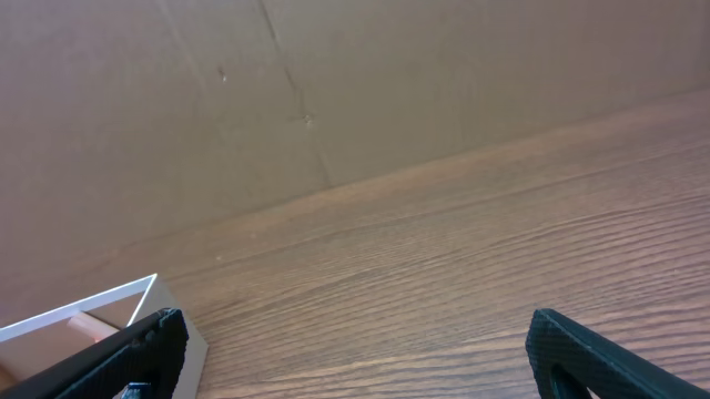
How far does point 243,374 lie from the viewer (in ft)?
1.100

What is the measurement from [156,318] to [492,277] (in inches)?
12.60

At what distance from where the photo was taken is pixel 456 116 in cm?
58.0

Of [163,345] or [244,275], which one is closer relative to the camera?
[163,345]

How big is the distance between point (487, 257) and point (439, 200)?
14.0cm

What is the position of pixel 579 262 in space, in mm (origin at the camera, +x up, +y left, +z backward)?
(-59, -209, -327)

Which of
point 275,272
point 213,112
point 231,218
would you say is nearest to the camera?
point 275,272

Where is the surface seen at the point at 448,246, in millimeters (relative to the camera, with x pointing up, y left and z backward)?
(-55, -109, -405)

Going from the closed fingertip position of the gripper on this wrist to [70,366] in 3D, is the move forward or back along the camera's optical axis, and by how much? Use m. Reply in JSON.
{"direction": "back", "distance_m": 0.032}

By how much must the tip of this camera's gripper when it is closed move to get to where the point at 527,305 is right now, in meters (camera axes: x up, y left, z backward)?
(-0.057, -0.150, -0.211)

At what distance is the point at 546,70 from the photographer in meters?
0.543

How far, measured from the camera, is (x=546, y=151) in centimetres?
52.2

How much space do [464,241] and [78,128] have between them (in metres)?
0.637

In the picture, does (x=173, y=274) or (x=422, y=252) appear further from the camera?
(x=173, y=274)

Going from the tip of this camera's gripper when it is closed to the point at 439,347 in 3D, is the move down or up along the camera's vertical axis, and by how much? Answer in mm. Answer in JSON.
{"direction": "down", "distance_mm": 89}

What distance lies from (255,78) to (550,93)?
1.512 feet

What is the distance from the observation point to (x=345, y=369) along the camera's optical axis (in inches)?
12.04

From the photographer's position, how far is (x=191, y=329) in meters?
0.359

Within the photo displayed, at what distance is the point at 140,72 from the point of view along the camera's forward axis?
0.555 m

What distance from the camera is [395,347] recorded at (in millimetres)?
310

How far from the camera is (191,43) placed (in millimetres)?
535

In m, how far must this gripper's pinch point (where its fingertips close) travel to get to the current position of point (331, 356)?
0.253

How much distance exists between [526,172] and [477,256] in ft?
0.601

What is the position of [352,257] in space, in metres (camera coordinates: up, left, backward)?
(-0.073, -0.001, -0.443)

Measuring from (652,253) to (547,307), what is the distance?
0.360 ft

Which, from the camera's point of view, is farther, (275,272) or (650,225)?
(275,272)

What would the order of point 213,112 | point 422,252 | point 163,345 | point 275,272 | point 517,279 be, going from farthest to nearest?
1. point 213,112
2. point 275,272
3. point 422,252
4. point 517,279
5. point 163,345
